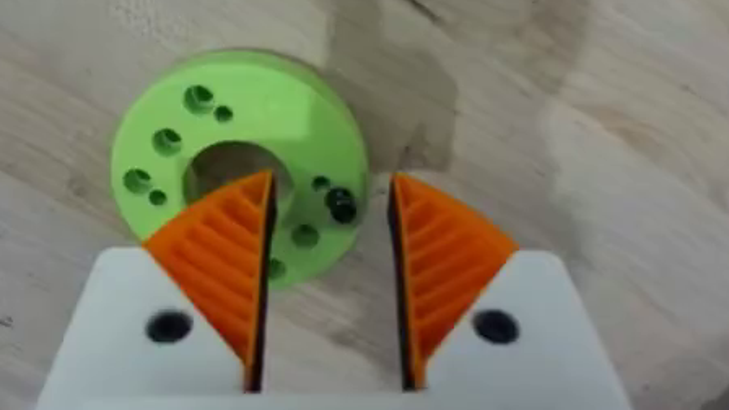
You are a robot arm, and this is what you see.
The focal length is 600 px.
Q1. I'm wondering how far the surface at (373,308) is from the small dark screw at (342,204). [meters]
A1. 0.062

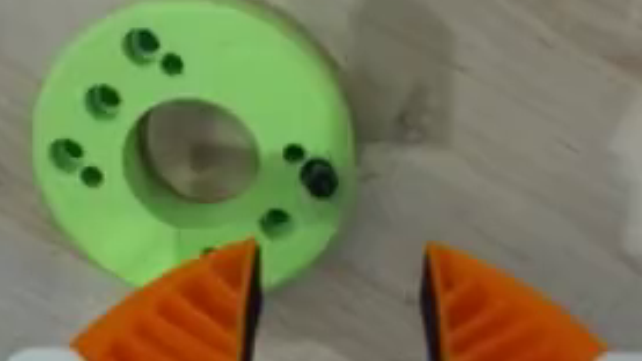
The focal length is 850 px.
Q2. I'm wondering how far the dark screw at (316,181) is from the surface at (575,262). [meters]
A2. 0.090

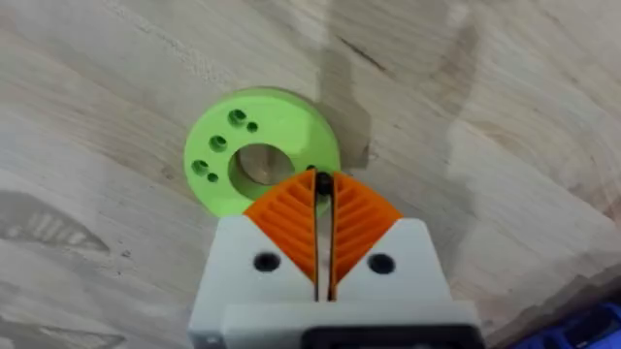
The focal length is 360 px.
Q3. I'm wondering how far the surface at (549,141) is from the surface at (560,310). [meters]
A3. 0.149

